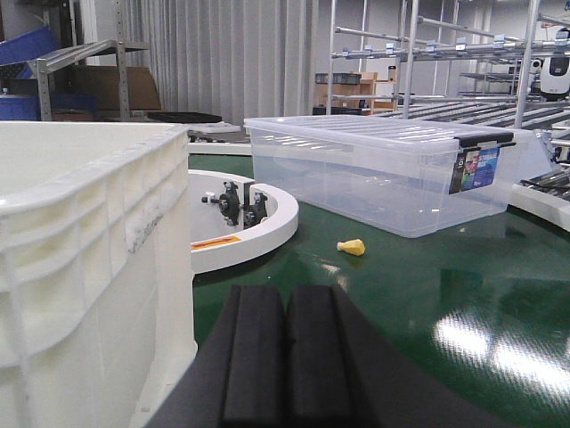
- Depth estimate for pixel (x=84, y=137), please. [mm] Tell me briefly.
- About 386 millimeters from the camera.
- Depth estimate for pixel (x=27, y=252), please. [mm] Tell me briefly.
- About 161 millimeters from the camera.
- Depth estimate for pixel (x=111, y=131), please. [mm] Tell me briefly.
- About 388 millimeters from the camera.
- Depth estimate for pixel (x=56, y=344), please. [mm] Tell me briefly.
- About 180 millimeters from the camera.
